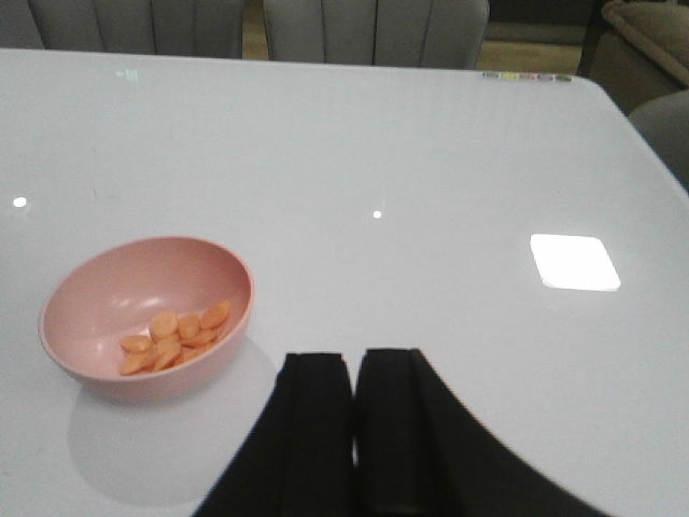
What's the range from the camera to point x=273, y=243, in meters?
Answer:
0.492 m
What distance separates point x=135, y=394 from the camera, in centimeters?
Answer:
31.5 cm
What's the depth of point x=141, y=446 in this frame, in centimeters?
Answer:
33.5 cm
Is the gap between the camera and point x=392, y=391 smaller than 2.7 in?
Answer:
no
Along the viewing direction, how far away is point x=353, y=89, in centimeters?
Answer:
76.6 cm
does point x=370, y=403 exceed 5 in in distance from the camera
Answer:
no
